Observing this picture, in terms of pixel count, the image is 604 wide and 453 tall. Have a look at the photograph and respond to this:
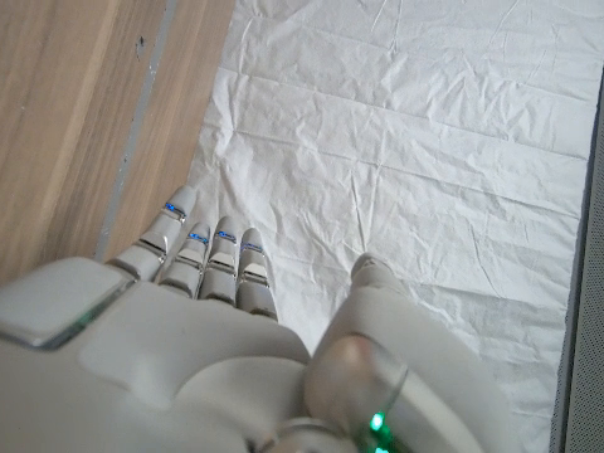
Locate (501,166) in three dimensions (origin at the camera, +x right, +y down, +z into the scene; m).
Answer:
(0.411, -0.115, 0.662)

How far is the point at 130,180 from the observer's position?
249 mm

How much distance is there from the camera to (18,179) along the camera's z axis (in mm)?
120

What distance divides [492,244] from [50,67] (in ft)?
2.409

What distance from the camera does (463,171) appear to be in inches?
25.11

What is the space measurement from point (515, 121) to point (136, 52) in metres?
0.753

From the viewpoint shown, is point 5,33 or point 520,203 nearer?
point 5,33

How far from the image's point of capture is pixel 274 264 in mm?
516

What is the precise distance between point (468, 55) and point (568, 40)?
249 mm

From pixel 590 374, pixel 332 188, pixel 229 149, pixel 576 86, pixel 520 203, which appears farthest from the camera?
pixel 590 374

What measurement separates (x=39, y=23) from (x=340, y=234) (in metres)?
0.493

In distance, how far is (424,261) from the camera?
1.961 ft

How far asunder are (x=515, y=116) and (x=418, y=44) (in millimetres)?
255

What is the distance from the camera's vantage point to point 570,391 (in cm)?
125.8

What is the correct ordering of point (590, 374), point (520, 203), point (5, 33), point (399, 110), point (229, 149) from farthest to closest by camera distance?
1. point (590, 374)
2. point (520, 203)
3. point (399, 110)
4. point (229, 149)
5. point (5, 33)

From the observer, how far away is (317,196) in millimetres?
552

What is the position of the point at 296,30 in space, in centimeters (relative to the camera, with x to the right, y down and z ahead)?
(-1.7, -36.2, 57.3)

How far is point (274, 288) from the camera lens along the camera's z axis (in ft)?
1.677

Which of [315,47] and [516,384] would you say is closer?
[315,47]

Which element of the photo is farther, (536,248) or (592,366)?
(592,366)

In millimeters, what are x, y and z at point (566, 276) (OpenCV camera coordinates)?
(551, 99, 682)

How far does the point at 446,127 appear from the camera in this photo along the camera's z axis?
0.637m

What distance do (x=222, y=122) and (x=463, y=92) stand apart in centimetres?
51.3
